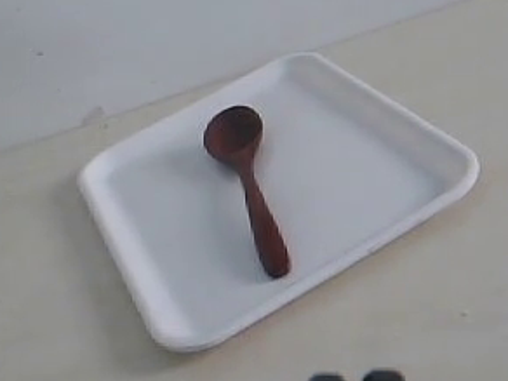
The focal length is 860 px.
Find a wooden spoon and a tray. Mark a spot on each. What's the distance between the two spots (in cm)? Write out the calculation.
Wooden spoon: at (254, 206), depth ~ 50.0 cm
Tray: at (364, 164), depth ~ 52.1 cm
Gap in the image plane ~ 6.9 cm
Depth gap = 52.1 - 50.0 = 2.1 cm
Straight-line distance = sqrt(gap in the image plane**2 + depth gap**2) = sqrt(6.9**2 + 2.1**2) = 7.2 cm
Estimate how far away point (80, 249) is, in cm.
54.4
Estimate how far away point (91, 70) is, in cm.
67.4
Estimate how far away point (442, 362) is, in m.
0.374
